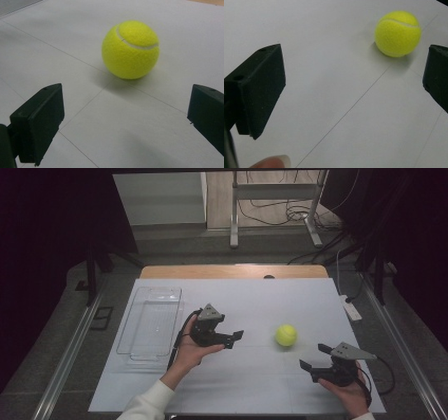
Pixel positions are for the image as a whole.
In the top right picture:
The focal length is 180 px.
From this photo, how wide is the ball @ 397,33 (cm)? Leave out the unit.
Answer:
6.3
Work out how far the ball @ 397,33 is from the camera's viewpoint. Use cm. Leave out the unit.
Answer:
23.9
